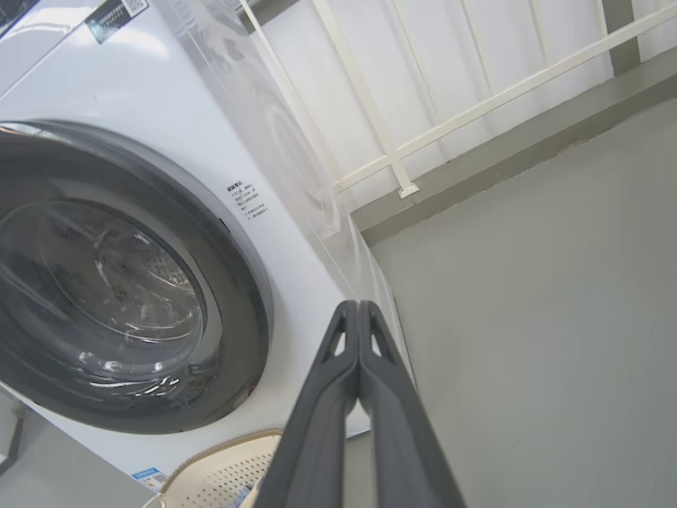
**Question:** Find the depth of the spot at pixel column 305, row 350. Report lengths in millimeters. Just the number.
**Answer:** 507

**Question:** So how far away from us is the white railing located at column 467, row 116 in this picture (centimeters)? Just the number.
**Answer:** 113.2

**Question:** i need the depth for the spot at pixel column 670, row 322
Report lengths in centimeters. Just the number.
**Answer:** 49.0

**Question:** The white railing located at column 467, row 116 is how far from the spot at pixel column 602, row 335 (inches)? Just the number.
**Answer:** 33.0

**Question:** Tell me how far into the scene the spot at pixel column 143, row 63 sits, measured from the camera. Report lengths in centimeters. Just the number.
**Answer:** 33.9

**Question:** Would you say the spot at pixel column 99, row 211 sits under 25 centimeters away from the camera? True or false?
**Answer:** false

